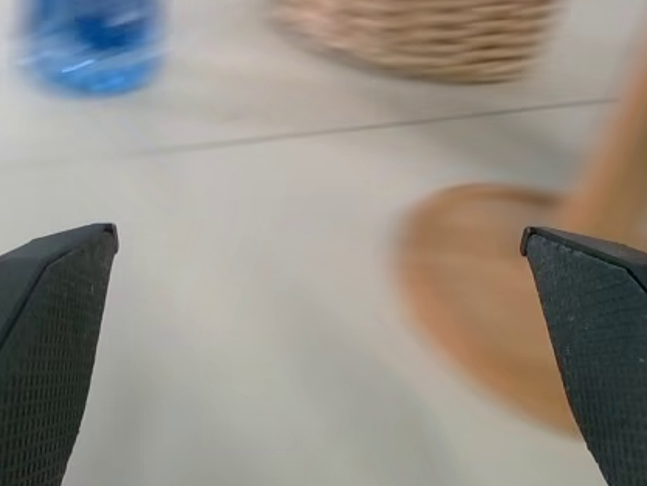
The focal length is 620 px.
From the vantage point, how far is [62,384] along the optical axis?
76 millimetres

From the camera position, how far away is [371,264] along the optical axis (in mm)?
232

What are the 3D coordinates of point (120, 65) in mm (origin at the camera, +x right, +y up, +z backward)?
(-101, 88, -291)

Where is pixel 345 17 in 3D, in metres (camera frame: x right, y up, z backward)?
(0.014, 0.141, -0.377)

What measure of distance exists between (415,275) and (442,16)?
0.206 m

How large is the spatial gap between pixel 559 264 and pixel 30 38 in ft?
0.953

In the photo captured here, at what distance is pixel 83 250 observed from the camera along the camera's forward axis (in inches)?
3.36

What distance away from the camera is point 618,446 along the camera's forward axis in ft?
0.269

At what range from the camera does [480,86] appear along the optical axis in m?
0.385

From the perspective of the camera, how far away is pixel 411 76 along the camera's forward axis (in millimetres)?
381

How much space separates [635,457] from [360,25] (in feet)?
1.108

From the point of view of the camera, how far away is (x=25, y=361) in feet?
0.215

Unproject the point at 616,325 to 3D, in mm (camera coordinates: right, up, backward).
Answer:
(37, -10, -81)

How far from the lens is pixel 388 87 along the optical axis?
14.30 inches

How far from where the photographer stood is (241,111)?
1.023 ft

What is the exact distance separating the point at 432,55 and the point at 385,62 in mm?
29
